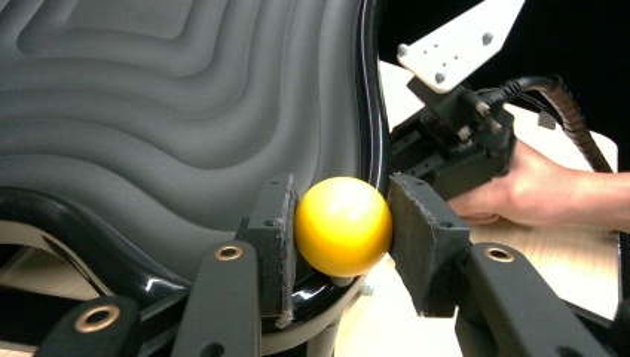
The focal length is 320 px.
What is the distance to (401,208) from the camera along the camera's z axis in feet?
0.299

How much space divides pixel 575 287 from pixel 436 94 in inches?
7.87

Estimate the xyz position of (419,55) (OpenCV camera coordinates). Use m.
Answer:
(0.062, -0.073, 0.192)

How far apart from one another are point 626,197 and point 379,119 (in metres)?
0.213

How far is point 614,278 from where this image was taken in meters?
0.261

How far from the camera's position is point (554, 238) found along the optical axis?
287mm

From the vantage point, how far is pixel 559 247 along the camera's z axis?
28.0 centimetres

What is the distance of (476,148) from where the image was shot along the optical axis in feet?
0.657

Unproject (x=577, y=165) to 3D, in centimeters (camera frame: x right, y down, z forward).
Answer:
(30.9, -1.5, 37.7)

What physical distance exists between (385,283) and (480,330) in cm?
18.2

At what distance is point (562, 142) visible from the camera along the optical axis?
415mm

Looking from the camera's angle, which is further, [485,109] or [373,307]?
[373,307]

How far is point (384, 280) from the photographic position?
24.2 cm

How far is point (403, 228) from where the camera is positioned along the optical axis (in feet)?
0.294

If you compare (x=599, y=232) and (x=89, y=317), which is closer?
(x=89, y=317)

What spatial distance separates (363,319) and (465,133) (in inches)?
5.46

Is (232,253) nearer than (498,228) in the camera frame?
Yes

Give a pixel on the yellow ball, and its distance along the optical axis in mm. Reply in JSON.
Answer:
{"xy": [342, 225], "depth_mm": 89}
